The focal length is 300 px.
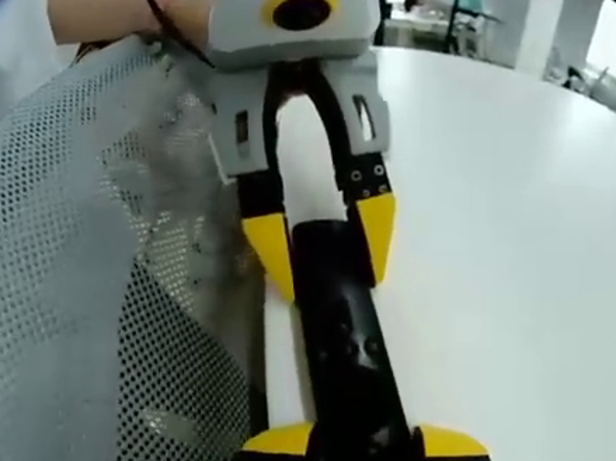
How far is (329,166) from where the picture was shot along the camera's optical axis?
0.242m

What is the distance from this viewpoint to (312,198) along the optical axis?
0.702 feet

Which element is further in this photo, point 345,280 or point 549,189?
point 549,189

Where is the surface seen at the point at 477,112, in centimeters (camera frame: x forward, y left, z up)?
(33.4, -21.7, 17.2)

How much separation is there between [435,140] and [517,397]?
244 millimetres

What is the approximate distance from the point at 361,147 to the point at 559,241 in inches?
6.95

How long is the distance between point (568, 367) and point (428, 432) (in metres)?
0.111

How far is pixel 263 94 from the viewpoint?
0.127 metres

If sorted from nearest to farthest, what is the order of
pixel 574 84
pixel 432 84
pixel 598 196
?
pixel 598 196 → pixel 432 84 → pixel 574 84

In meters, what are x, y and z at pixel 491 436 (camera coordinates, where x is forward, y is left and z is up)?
(0.093, -0.083, -0.094)

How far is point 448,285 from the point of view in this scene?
6.11 inches

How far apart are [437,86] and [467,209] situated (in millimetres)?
310

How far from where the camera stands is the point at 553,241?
0.563 ft

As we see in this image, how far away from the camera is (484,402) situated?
0.106 m

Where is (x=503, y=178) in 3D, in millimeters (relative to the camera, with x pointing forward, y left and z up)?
(226, -172, 55)

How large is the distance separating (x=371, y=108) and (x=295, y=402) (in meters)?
0.144

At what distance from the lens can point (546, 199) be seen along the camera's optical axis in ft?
0.675

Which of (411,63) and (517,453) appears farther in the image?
(411,63)

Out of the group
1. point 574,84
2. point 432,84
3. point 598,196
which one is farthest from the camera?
point 574,84

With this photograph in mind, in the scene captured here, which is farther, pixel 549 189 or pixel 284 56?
pixel 549 189

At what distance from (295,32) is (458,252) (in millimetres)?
156

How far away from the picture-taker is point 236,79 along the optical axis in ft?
0.412

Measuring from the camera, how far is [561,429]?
0.083m
